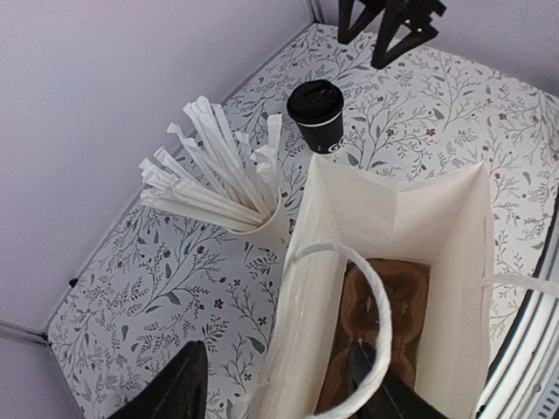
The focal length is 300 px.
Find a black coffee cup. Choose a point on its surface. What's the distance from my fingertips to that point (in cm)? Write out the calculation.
Where the fingertips would meet: at (277, 355), depth: about 9.4 cm
Black coffee cup: at (315, 104), depth: about 41.6 cm
Ahead = object depth - fingertip depth = 41.6 - 9.4 = 32.2 cm
Right of the fingertips: about 5.6 cm
Down from the fingertips: about -19.9 cm
Distance = sqrt(ahead^2 + right^2 + down^2) = sqrt(32.2^2 + 5.6^2 + (-19.9)^2) = 38.3 cm
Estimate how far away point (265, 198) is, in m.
0.36
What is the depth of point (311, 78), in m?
0.63
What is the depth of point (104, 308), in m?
0.51
